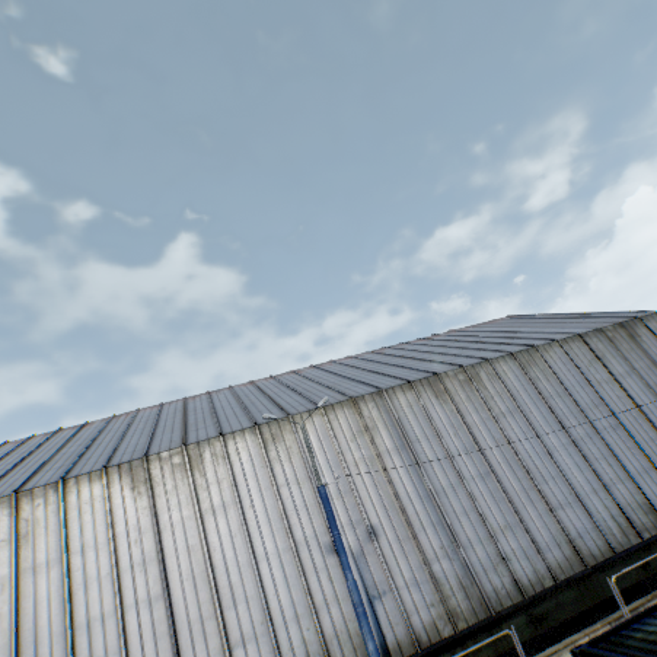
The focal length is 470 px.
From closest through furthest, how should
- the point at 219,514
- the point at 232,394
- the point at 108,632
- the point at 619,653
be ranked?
the point at 619,653
the point at 108,632
the point at 219,514
the point at 232,394

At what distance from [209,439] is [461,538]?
10.6 meters

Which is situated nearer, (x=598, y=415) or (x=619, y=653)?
(x=619, y=653)

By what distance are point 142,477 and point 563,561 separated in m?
16.2

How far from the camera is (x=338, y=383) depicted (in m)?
24.5

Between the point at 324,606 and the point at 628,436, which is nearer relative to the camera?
the point at 324,606

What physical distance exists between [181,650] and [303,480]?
262 inches

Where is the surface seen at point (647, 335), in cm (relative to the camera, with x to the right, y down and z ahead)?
(1737, 48, 2444)

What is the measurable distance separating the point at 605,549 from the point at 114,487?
18.8 meters

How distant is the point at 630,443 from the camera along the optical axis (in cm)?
2012

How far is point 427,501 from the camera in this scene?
58.3 feet

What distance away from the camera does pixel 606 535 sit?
57.1ft

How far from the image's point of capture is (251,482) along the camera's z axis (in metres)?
17.8

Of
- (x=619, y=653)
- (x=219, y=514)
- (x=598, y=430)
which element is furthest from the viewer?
(x=598, y=430)

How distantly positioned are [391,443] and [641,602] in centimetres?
1060

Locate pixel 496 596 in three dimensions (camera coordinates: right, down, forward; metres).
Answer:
(5.99, 9.62, 15.75)

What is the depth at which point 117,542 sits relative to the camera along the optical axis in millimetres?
16105

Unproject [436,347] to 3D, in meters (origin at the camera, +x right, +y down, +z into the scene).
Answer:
(6.99, 1.35, 29.71)

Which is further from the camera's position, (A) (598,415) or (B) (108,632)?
(A) (598,415)

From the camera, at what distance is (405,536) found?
16855 millimetres

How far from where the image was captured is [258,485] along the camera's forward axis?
1771 centimetres

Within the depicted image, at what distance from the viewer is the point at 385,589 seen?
51.4ft

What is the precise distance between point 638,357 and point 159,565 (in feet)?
79.2
